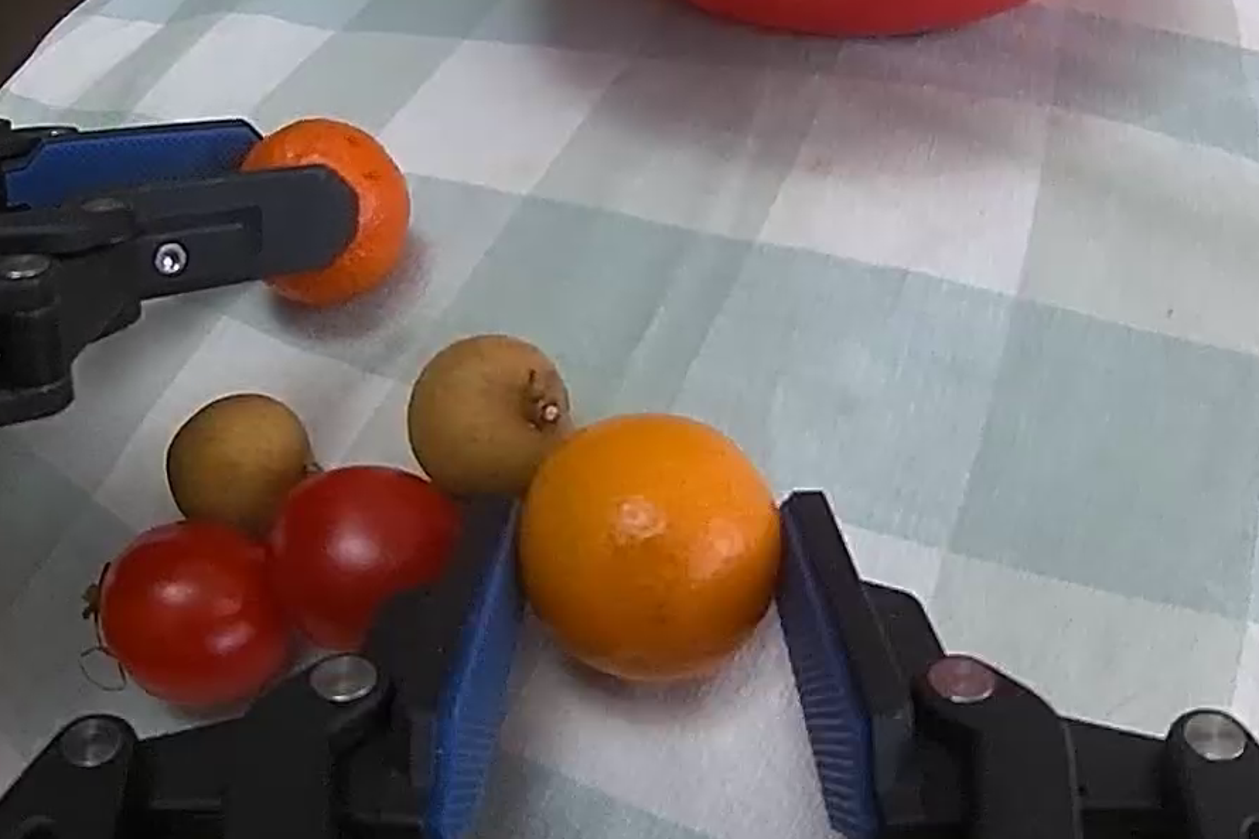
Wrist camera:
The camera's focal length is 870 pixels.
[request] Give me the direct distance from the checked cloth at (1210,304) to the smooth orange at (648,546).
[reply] 12.1 cm
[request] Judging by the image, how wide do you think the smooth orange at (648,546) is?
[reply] 3.3 cm
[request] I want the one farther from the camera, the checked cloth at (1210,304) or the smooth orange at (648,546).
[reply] The checked cloth
